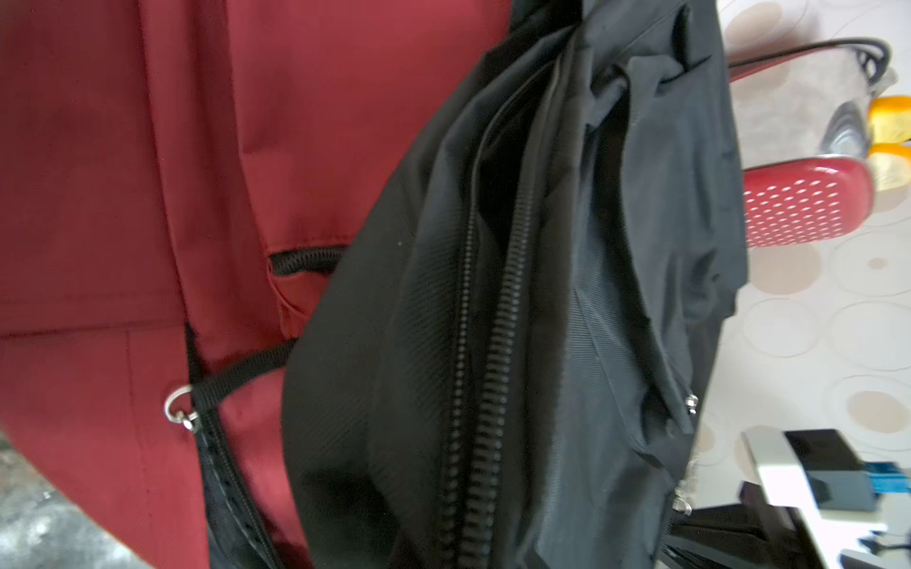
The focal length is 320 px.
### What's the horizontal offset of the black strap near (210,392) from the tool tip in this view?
9.2 cm left to line up with the black strap near (210,392).

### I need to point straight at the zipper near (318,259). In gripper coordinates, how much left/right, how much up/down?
In gripper coordinates, pointing the fingers straight at the zipper near (318,259) calls for a shift of 5.5 cm left and 3.7 cm up.

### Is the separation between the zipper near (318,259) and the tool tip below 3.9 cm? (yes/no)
No.

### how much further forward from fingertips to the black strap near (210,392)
2.8 cm more.

